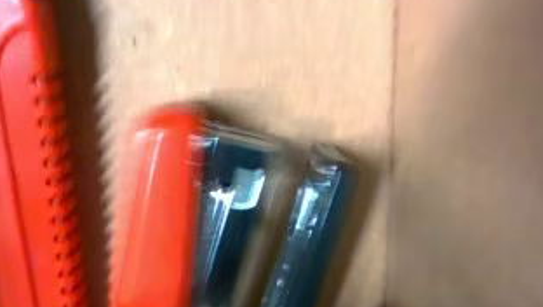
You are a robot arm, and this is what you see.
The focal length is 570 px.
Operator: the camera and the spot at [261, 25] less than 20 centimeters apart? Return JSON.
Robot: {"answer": true}
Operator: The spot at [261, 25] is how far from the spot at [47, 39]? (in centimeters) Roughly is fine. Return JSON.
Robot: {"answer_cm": 4}
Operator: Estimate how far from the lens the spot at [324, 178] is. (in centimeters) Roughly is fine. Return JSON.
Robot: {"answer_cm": 11}
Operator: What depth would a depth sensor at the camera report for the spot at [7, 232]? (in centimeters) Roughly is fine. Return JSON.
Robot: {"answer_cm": 10}
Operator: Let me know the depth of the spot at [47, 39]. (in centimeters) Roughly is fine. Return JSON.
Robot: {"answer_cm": 10}
